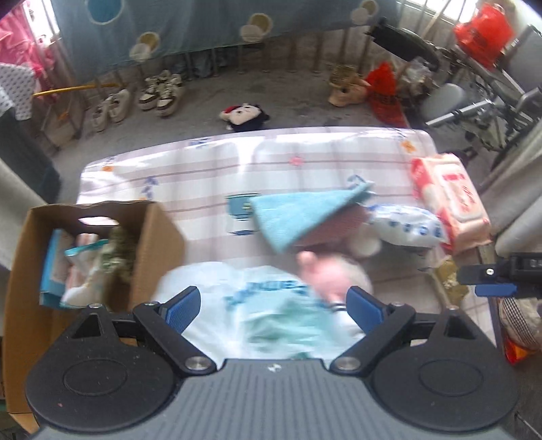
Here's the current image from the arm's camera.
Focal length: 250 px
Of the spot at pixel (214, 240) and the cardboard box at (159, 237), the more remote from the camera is the spot at pixel (214, 240).
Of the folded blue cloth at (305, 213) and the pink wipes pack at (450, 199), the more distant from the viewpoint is the pink wipes pack.
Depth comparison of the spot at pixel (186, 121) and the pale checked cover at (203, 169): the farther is the spot at pixel (186, 121).
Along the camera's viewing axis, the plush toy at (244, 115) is 97.3 centimeters out.
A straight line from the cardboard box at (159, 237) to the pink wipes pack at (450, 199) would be 46.1 centimeters long.
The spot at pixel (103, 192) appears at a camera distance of 43.1 centimeters.
